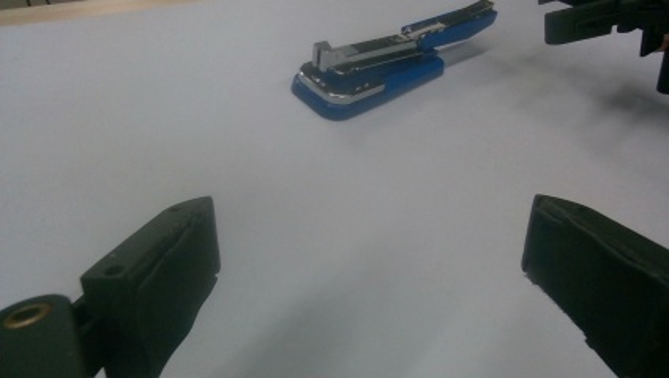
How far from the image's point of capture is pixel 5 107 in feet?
0.69

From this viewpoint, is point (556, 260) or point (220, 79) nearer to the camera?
point (556, 260)

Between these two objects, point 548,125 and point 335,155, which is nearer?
point 335,155

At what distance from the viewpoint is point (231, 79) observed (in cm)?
26.0

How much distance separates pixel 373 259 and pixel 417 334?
3.9 cm

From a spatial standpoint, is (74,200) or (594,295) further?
(74,200)

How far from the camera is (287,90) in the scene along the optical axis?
0.26 m

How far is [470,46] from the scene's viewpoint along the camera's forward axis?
1.137ft

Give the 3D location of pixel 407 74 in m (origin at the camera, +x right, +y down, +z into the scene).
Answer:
(0.058, -0.091, 0.272)

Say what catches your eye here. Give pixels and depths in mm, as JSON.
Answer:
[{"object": "stapler", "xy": [379, 71], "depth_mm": 259}]

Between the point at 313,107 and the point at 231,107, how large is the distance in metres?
0.06

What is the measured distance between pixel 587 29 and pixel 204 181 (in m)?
0.29

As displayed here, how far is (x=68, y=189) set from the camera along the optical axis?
176mm

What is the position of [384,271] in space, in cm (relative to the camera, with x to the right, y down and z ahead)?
(2.4, 3.9, 16.4)

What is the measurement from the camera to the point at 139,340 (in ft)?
0.20

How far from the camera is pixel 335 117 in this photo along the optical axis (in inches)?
9.30

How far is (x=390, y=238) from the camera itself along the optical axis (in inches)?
6.95

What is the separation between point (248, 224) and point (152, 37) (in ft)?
0.72
